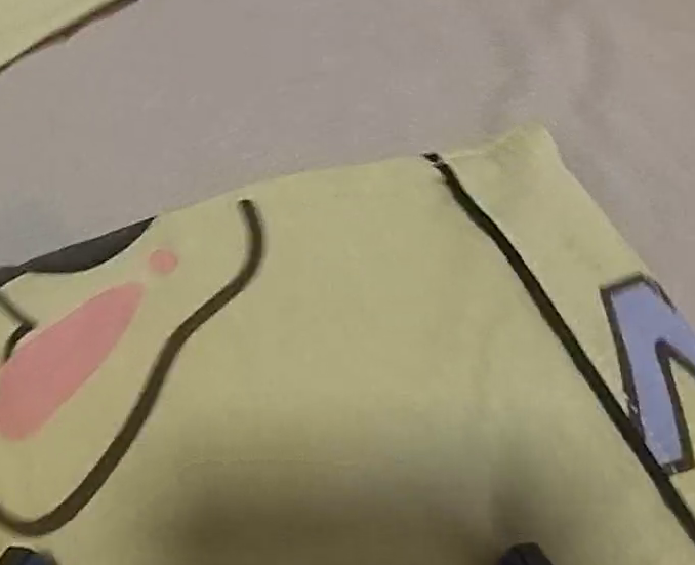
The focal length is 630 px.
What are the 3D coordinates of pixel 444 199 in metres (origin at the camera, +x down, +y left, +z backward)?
(-0.019, -0.022, -0.138)

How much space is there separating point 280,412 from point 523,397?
1.82 inches

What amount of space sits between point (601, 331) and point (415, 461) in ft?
0.164

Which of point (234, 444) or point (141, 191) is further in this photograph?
point (141, 191)

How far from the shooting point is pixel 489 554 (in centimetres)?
10.1

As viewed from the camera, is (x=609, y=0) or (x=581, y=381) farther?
(x=609, y=0)

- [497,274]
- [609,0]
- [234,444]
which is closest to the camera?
[234,444]

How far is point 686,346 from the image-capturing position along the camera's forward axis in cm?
12.4

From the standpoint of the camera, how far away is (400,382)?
11.5 centimetres

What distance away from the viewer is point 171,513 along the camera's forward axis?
10.0cm

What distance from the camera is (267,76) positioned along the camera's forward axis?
0.159m

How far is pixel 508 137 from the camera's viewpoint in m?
0.151

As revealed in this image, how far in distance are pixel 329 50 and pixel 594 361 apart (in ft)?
0.349

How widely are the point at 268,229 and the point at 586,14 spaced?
14.4cm

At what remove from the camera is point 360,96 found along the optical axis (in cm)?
15.5

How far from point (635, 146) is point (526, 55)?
0.042m

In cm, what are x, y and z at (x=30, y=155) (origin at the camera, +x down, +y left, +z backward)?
(-3.5, 7.8, -14.1)

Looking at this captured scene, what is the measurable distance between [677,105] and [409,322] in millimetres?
121

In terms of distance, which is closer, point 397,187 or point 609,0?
point 397,187

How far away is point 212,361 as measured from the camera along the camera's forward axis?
0.114 m

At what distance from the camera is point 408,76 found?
0.531 ft

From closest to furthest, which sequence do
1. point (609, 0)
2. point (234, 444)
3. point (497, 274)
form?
point (234, 444), point (497, 274), point (609, 0)

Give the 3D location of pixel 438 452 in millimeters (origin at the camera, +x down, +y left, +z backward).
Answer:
(30, -17, -109)
